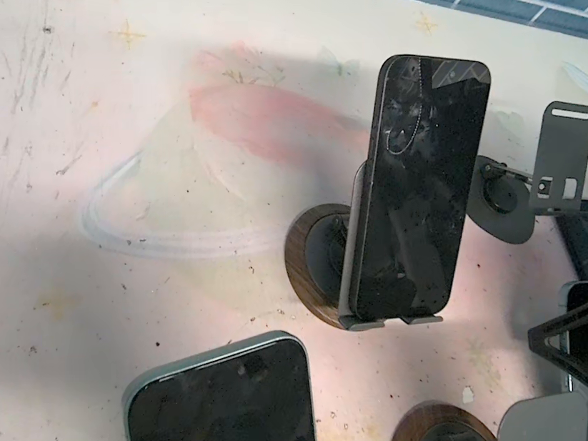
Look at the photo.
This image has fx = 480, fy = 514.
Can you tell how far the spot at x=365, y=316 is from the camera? Somewhere near 12.0 inches.
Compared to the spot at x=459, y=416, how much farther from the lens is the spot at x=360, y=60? By about 5.6 inches.
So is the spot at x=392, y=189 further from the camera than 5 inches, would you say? Yes
